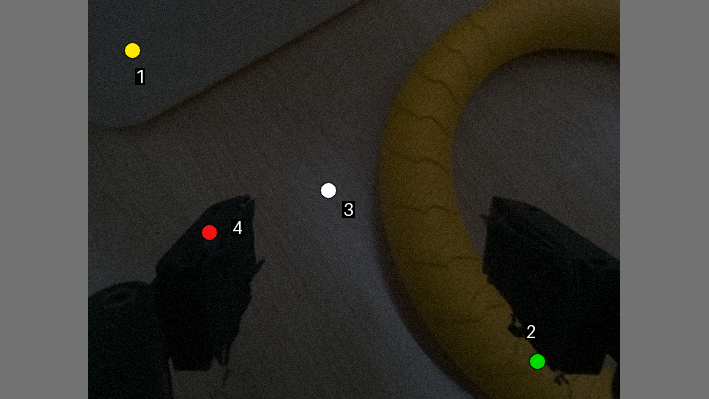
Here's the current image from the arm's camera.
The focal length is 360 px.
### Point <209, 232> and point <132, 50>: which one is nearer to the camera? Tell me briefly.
Looks like point <209, 232>.

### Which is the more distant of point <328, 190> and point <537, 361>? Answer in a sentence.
I think point <328, 190>.

